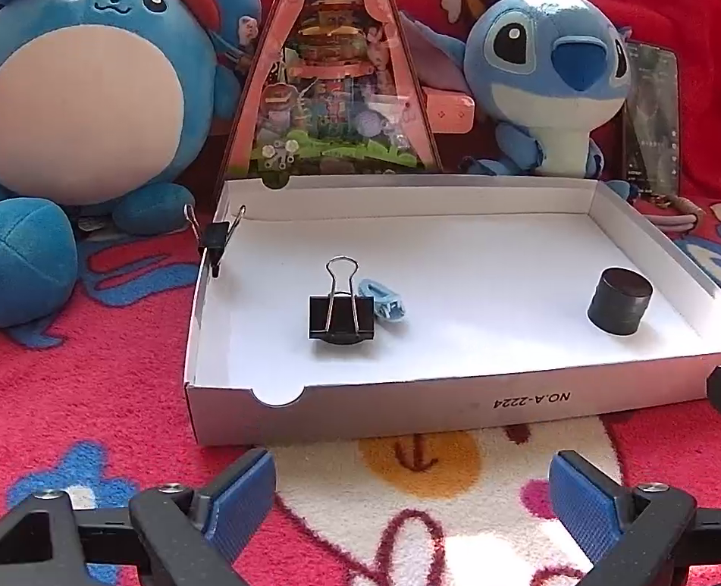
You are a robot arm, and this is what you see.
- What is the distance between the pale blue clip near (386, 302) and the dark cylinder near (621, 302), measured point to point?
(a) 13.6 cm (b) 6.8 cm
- a
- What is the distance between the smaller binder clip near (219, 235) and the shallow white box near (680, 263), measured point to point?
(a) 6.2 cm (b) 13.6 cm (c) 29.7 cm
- c
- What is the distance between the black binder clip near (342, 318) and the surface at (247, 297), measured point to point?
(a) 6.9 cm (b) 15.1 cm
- a
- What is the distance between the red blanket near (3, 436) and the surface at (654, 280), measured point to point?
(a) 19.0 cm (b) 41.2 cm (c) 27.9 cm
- b
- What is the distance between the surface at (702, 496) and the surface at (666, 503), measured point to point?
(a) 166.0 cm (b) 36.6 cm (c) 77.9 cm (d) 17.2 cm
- d
